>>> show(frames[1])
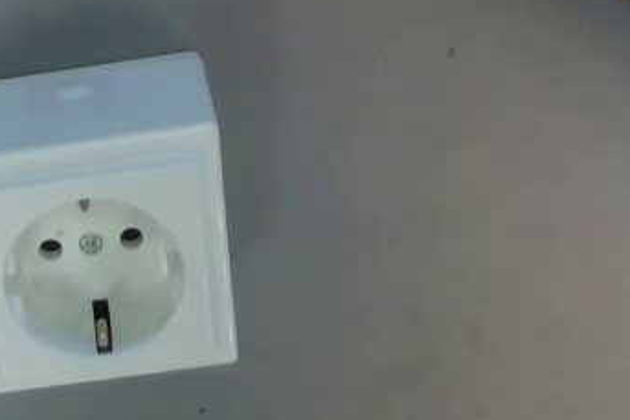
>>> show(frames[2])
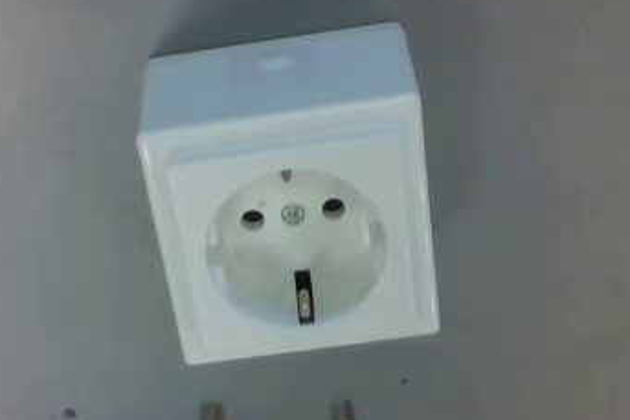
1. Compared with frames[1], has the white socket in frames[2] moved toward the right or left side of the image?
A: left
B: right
B: right
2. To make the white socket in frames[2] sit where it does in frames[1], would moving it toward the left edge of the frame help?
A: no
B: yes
B: yes
